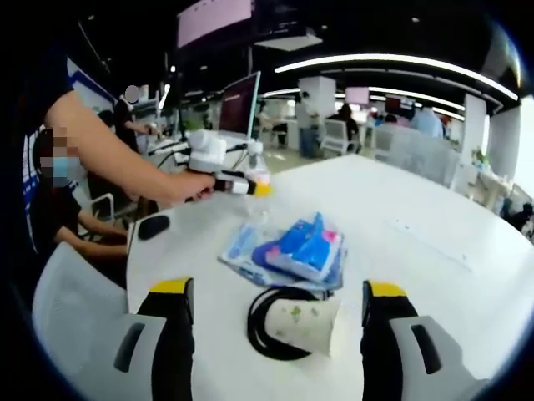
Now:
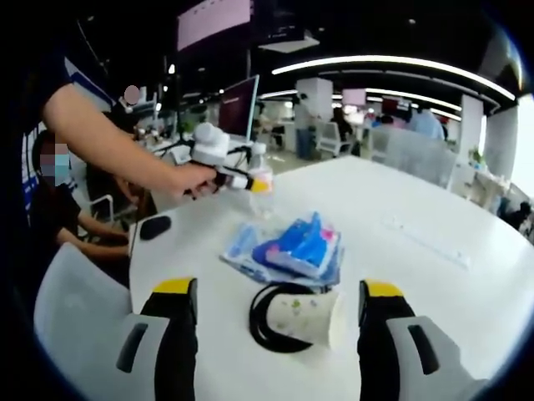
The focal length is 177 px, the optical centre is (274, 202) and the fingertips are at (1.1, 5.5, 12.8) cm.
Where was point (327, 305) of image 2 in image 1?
[329, 314]
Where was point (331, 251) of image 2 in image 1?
[334, 253]
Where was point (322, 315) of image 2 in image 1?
[323, 324]
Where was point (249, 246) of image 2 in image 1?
[249, 247]
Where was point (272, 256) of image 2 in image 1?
[272, 259]
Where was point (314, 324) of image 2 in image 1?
[315, 333]
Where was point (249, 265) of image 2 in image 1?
[249, 267]
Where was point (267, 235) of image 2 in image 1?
[268, 236]
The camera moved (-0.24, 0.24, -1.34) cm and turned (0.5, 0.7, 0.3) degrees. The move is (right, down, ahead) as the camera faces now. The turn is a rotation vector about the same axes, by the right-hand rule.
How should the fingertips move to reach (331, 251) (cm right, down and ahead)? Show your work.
Same point in image 1: (334, 253)
Lens distortion: small
Corrected for the turn = (334, 253) rotated by (-0.5, -0.7, -0.3) degrees = (332, 254)
Disparity in y = 254 - 251 = 3 px, too small to triangulate
Estimated depth ≈ 29.8 cm
Right of the camera ≈ 10.2 cm
Down from the camera ≈ 8.6 cm
Offset = (right, down, depth) - fingertips = (10.2, 8.6, 29.8) - (1.1, 5.5, 12.8) = (9.1, 3.1, 17.0) cm
Between the fingers? no
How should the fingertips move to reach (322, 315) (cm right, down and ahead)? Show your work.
Same point in image 1: (323, 324)
Lens distortion: too large to triangulate
Estimated depth ≈ 14.3 cm
Right of the camera ≈ 4.6 cm
Down from the camera ≈ 10.9 cm
Offset = (right, down, depth) - fingertips = (4.6, 10.9, 14.3) - (1.1, 5.5, 12.8) = (3.5, 5.4, 1.5) cm
Between the fingers? no
